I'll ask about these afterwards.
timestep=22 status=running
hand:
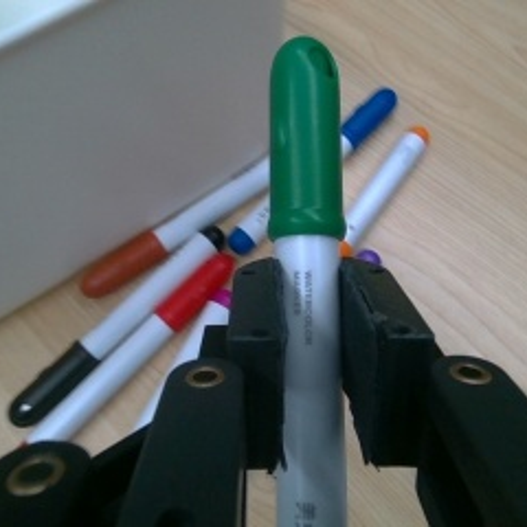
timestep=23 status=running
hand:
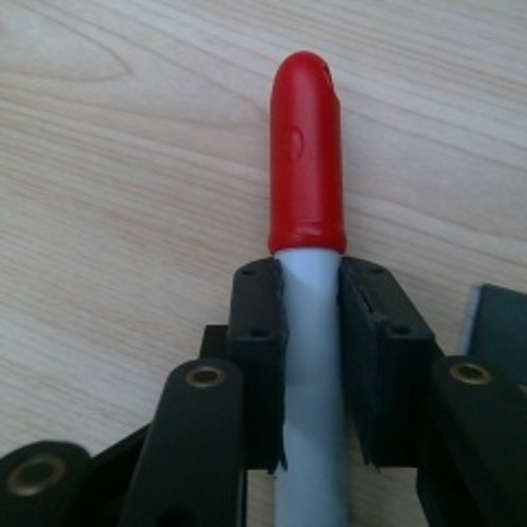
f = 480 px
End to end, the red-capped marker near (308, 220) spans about 0.040 meters.
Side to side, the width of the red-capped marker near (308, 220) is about 0.013 meters.
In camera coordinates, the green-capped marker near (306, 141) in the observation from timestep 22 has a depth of 0.115 meters.
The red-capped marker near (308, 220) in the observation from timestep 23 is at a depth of 0.089 meters.
